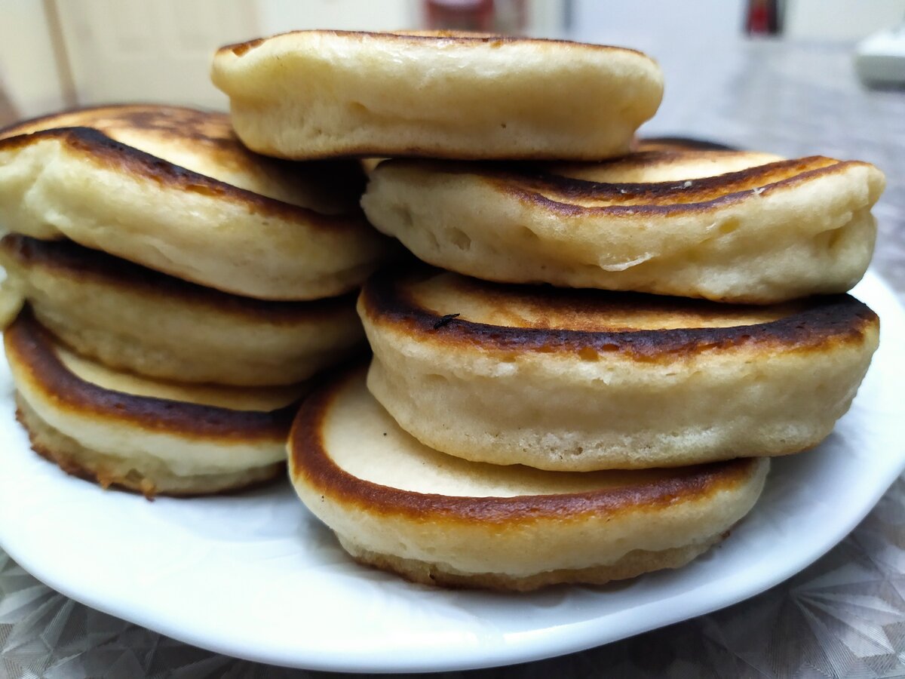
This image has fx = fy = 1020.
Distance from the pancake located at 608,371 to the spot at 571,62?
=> About 62 mm, straight-line.
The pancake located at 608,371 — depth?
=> The camera is 176 mm from the pancake located at 608,371.
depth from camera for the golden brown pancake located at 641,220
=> Close to 186 mm.
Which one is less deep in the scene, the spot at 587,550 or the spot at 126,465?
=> The spot at 587,550 is closest.
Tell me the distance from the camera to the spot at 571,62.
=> Depth: 195 mm.
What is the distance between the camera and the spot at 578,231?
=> 188 mm or so.
